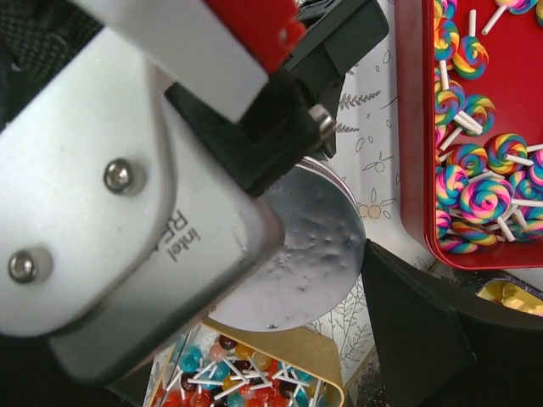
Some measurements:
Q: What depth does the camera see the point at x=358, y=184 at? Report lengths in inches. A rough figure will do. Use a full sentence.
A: The range from the camera to the point at x=358, y=184 is 9 in.
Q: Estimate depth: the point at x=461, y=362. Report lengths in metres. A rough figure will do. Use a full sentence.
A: The point at x=461, y=362 has a depth from the camera of 0.07 m.
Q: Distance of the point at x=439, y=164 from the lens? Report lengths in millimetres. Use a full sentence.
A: The z-distance from the camera to the point at x=439, y=164 is 218 mm.
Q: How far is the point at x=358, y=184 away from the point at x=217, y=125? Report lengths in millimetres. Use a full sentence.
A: The straight-line distance between the point at x=358, y=184 and the point at x=217, y=125 is 198 mm.
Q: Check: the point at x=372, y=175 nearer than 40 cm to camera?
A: Yes.
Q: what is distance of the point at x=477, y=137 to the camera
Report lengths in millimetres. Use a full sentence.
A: In camera coordinates, the point at x=477, y=137 has a depth of 217 mm.
